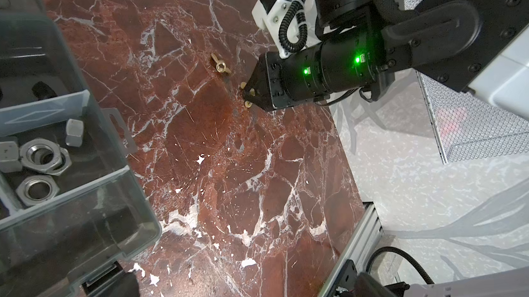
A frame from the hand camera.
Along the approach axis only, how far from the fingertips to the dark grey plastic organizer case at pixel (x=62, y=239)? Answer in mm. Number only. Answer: 84
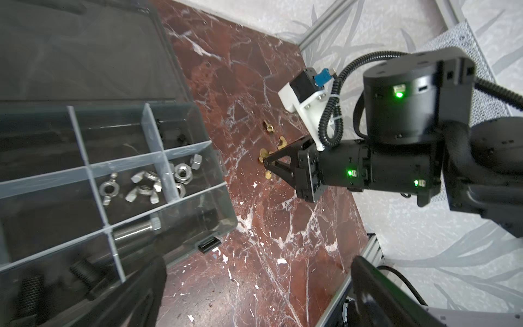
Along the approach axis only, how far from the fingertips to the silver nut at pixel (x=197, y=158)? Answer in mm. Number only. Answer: 207
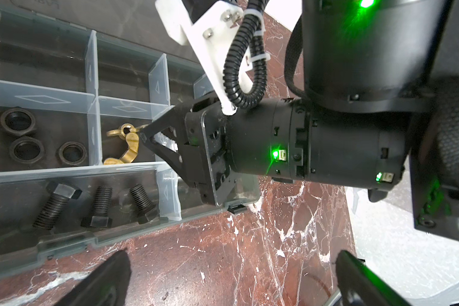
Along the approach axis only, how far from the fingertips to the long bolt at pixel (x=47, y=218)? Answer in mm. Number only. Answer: 77
